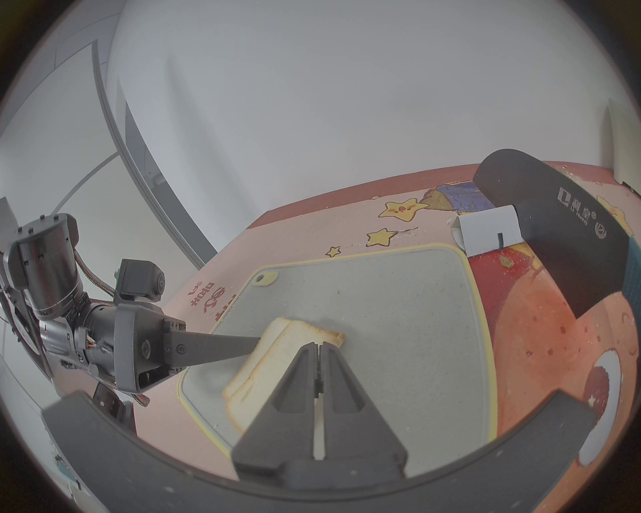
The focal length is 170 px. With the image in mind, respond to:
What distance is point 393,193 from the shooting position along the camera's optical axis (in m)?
0.273

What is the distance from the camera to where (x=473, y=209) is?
154 mm

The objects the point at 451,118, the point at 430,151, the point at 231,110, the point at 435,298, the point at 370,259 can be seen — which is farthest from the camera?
the point at 231,110

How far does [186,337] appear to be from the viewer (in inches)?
3.49

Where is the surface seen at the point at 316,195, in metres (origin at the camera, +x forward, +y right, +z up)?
(0.474, -0.012, 0.174)

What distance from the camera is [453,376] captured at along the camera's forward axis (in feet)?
0.210

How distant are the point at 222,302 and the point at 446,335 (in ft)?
0.880

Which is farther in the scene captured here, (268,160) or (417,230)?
(268,160)

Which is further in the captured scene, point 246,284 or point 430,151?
point 430,151

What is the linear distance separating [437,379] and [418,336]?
0.092ft

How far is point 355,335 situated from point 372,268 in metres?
0.066

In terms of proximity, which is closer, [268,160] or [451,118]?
[451,118]

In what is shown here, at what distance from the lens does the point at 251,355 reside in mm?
114

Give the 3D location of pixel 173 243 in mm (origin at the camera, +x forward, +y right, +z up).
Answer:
(384, -400, 36)

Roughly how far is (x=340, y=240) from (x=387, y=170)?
0.771ft

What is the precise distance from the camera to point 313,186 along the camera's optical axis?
0.457m

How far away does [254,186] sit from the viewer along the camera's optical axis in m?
0.564

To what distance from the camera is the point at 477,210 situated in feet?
0.488

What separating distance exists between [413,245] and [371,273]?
0.177ft

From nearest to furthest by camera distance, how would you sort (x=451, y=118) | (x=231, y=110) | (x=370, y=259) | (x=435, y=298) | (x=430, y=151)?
1. (x=435, y=298)
2. (x=370, y=259)
3. (x=451, y=118)
4. (x=430, y=151)
5. (x=231, y=110)

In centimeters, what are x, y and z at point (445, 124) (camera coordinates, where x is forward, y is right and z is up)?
(22.2, 22.6, 24.2)

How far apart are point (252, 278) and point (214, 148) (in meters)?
0.595

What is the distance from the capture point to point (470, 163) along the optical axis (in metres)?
0.241
